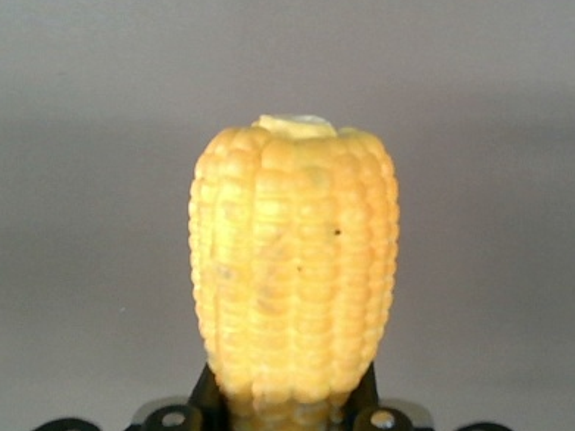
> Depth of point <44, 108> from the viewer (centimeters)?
About 32.8 cm.
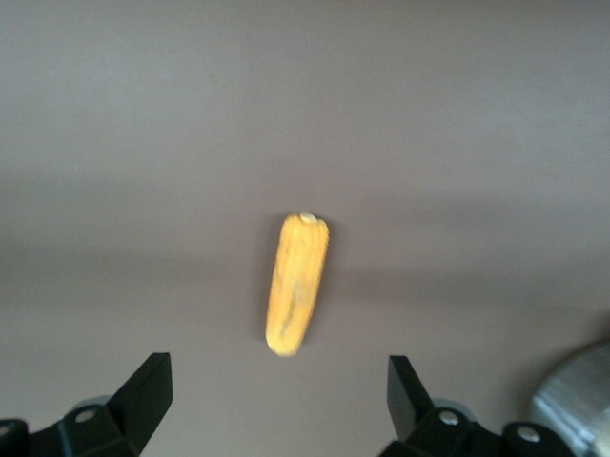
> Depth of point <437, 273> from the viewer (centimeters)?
About 41.0 cm.
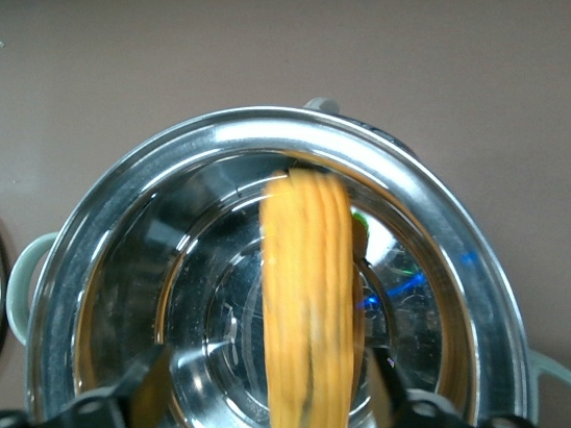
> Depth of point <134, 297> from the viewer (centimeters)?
About 24.4 cm.
